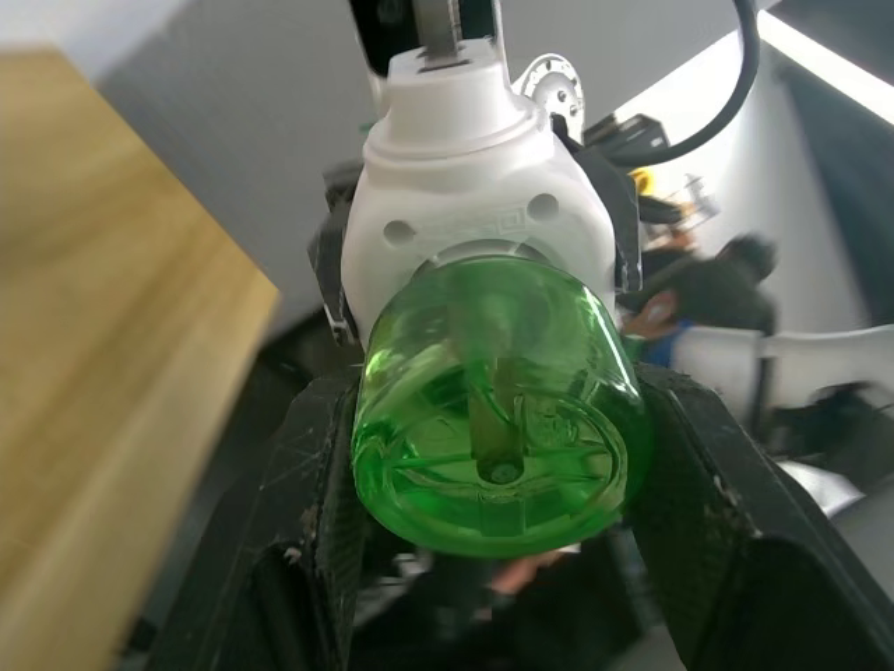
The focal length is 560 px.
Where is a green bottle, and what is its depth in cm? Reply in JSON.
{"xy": [504, 436], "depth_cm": 7.3}
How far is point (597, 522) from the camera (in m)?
0.079
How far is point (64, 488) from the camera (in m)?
0.286
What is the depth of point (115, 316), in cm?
39.1
